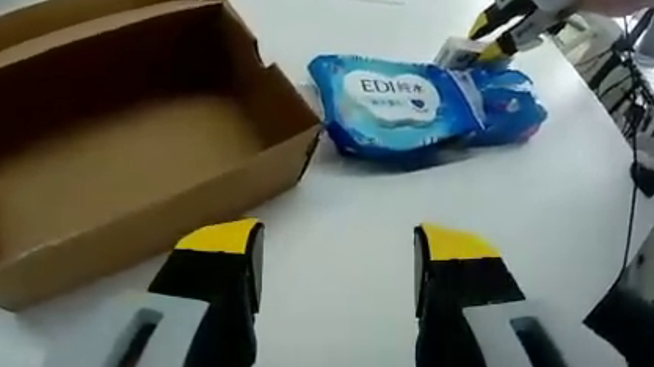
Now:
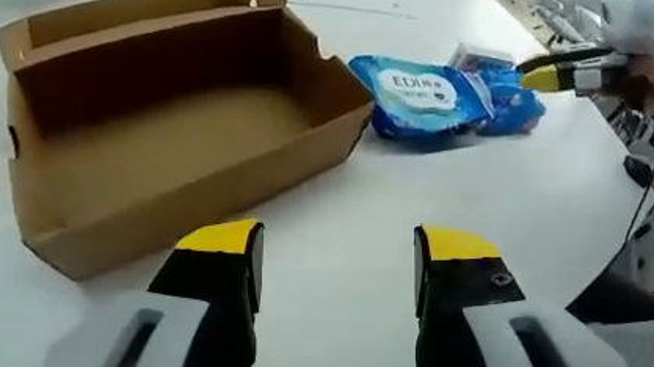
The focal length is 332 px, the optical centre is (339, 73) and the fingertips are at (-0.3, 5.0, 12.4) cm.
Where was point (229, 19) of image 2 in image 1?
[167, 17]
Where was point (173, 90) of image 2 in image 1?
[110, 101]
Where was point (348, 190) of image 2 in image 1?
[305, 217]
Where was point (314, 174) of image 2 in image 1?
[257, 203]
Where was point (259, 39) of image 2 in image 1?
[201, 39]
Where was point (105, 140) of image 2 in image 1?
[44, 163]
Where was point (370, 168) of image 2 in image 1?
[330, 192]
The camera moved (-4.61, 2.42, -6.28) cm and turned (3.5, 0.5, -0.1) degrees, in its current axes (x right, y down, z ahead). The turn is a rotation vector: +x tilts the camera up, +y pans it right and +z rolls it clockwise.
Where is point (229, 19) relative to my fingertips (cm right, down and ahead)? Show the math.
Same point in image 1: (167, 17)
Lens distortion: too large to triangulate
Depth by eye ≈ 31.7 cm
Right of the camera ≈ -11.1 cm
Down from the camera ≈ -5.4 cm
Offset = (right, down, depth) - fingertips = (-11.1, -5.4, 31.7) - (-0.3, 5.0, 12.4) = (-10.8, -10.4, 19.3) cm
Between the fingers? no
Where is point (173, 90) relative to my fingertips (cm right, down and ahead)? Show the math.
Same point in image 1: (110, 101)
Lens distortion: too large to triangulate
Depth by eye ≈ 32.0 cm
Right of the camera ≈ -17.7 cm
Down from the camera ≈ 1.7 cm
Offset = (right, down, depth) - fingertips = (-17.7, 1.7, 32.0) - (-0.3, 5.0, 12.4) = (-17.4, -3.3, 19.6) cm
Between the fingers? no
